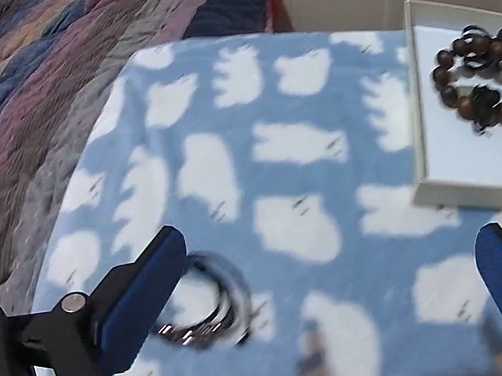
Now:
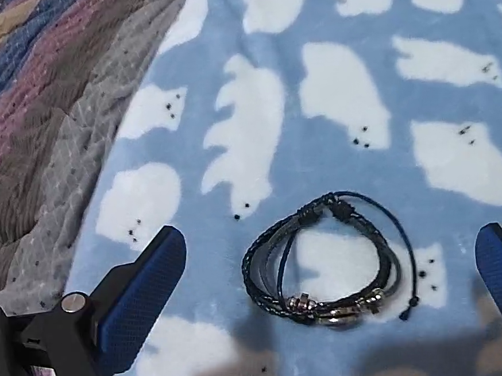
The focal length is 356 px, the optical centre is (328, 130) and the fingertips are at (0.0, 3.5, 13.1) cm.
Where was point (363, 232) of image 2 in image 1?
[215, 281]
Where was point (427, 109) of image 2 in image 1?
[271, 186]
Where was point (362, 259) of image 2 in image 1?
[212, 301]
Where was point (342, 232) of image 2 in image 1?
[200, 280]
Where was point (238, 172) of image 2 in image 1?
[135, 238]
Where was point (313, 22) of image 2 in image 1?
[195, 116]
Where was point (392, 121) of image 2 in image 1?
[242, 198]
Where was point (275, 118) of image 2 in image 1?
[161, 197]
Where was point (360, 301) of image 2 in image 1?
[205, 329]
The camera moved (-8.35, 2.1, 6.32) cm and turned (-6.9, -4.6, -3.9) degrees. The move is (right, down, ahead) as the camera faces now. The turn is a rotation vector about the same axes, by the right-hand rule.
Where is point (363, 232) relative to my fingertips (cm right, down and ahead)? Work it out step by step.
Same point in image 1: (215, 281)
Lens distortion: too large to triangulate
Depth ≈ 17.0 cm
Right of the camera = (x - centre x) * depth / focal length = (363 - 328) * 17.0 / 356 = 1.7 cm
Down from the camera = (y - centre y) * depth / focal length = (232 - 130) * 17.0 / 356 = 4.9 cm
From the fingertips = (right, down, depth) - fingertips = (1.7, 4.9, 17.0) - (0.0, 3.5, 13.1) = (1.7, 1.4, 3.9) cm
Between the fingers? no
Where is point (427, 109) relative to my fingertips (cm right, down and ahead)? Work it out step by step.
Same point in image 1: (271, 186)
Lens distortion: small
Corrected for the turn = (271, 186) rotated by (6.9, 4.6, 3.9) degrees = (298, 139)
Shift in x = 298 - 427 = -129 px
Pixels from centre = 298 - 328 = -30 px
Depth = (focal length * move right - pixels from centre * move ahead) / shift = (356 * (-8.35) - (-30) * 6.32) / (-129) = (-2972.6 - (-189.6)) / (-129) = -2783 / (-129) = 21.6 cm
Right of the camera ≈ 6.2 cm
Down from the camera ≈ -1.3 cm
From the fingertips = (right, down, depth) - fingertips = (6.2, -1.3, 21.6) - (0.0, 3.5, 13.1) = (6.2, -4.8, 8.5) cm
Between the fingers? no
